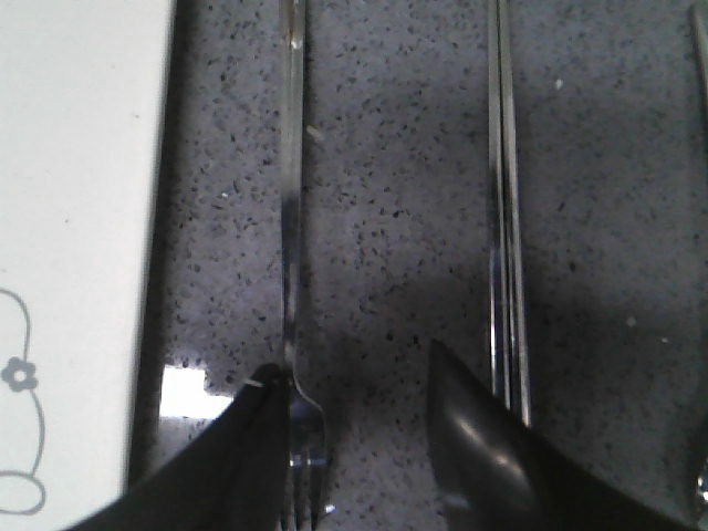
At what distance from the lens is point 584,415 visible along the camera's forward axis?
18.6 cm

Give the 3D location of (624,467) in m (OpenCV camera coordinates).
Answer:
(0.093, 0.073, 0.186)

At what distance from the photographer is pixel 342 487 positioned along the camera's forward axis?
184mm

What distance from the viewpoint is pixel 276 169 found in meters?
0.189

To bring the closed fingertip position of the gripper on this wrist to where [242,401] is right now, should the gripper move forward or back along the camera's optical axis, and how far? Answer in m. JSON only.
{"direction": "back", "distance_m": 0.021}

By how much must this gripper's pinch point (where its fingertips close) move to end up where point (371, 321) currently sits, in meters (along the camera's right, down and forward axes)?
(0.004, -0.008, 0.070)

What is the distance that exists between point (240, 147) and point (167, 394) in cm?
8.7

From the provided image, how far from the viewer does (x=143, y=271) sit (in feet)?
0.594

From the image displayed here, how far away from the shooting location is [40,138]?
0.185m

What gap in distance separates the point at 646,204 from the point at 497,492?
6.03 inches

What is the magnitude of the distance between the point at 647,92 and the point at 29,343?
0.744 ft

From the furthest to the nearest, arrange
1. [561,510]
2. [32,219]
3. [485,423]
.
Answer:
[32,219] > [485,423] > [561,510]

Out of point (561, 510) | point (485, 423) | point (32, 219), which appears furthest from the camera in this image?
point (32, 219)

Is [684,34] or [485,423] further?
[684,34]

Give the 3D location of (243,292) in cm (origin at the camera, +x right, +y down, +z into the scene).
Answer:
(-3.6, 1.4, 18.6)

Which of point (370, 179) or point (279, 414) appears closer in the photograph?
point (279, 414)

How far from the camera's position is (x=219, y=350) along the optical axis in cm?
18.4

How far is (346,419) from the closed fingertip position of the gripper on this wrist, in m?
0.073

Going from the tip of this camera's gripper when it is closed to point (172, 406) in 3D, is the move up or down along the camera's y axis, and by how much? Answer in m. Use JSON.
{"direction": "down", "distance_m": 0.019}

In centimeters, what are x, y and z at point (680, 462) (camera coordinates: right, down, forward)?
(11.2, 7.1, 18.6)

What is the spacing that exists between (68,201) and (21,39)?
5.8cm

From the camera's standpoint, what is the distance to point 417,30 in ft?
0.632

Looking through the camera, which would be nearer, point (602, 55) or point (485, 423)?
point (485, 423)

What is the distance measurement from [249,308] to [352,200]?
0.051 metres

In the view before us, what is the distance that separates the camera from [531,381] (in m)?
0.187

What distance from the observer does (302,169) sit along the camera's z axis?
0.188m

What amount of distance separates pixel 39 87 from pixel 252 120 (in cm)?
7.2
